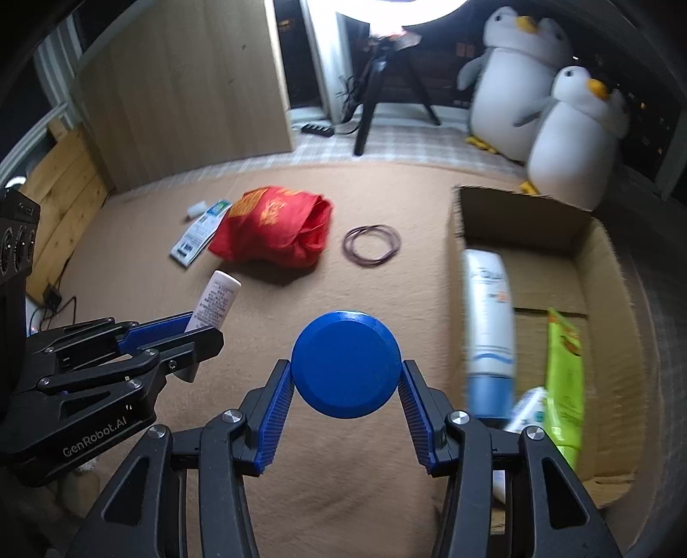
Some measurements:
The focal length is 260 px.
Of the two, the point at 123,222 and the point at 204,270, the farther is the point at 123,222.
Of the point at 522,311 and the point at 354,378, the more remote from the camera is the point at 522,311.
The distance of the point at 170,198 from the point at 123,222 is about 146 millimetres.
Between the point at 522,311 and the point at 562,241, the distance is 109 millimetres.
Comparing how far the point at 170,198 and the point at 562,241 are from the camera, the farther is the point at 170,198.
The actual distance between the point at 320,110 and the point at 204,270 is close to 396 millimetres.
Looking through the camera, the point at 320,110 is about 437 millimetres away.
